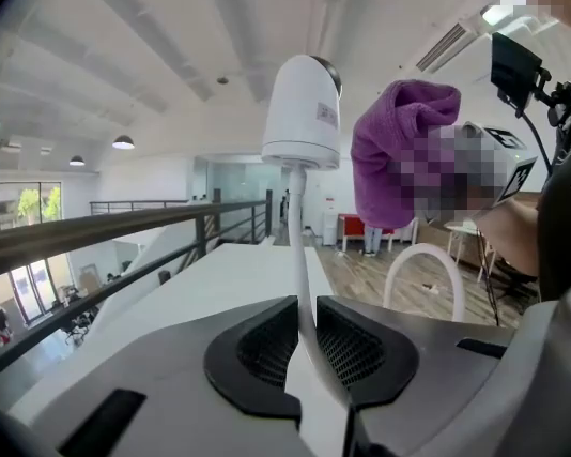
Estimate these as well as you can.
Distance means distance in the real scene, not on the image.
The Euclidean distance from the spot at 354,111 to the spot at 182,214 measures 4.87 m.
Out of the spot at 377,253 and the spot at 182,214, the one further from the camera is the spot at 377,253.
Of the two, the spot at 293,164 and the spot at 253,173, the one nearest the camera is the spot at 293,164.
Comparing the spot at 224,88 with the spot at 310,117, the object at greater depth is the spot at 224,88.
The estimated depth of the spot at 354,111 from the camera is 3.58 m.
